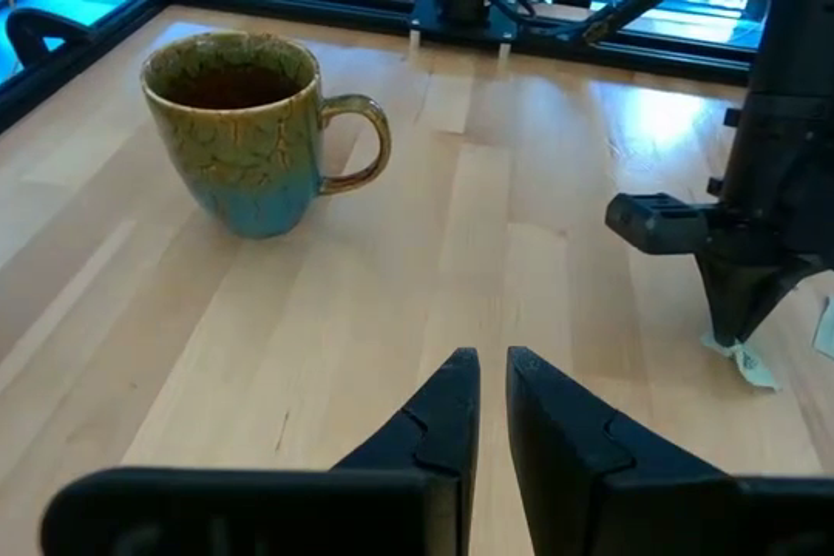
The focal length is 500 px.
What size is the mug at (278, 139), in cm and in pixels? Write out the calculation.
Physical size ≈ 12.2 cm
Opposite edges: (215, 33), (313, 197)
Apparent size = √((313 − 215)² + (197 − 33)²) = 191 px
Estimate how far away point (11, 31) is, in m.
0.486
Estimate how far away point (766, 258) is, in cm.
26.9
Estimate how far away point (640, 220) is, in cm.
27.4
